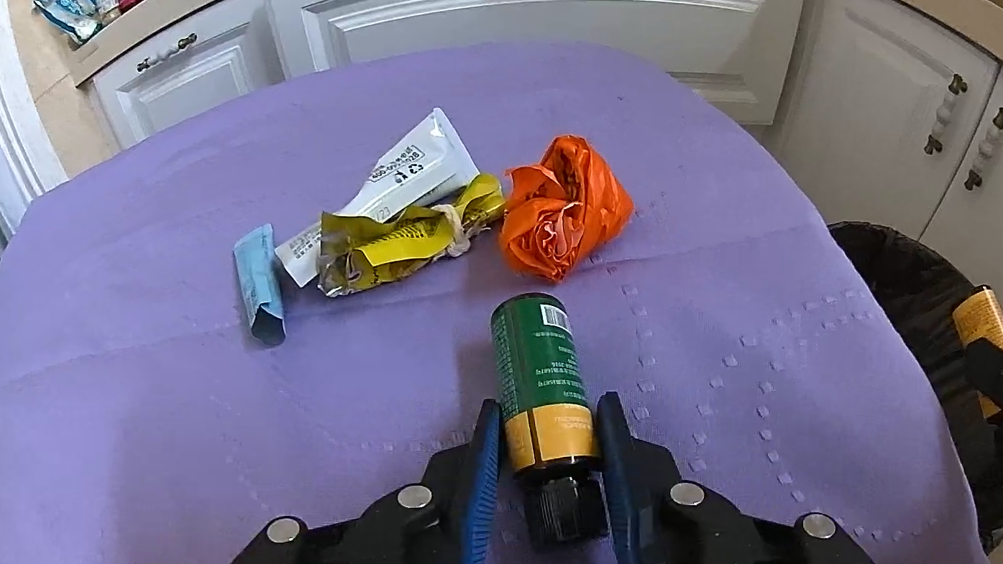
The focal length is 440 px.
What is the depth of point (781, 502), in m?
0.104
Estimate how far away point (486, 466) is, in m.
0.092
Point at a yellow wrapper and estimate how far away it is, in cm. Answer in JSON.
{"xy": [364, 253], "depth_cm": 13.2}
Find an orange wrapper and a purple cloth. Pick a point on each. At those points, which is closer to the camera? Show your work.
Orange wrapper: at (569, 204), depth ≈ 14.7 cm
Purple cloth: at (804, 422), depth ≈ 11.9 cm
Comparison: 11.9 < 14.7
Answer: purple cloth
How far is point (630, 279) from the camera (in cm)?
15.9
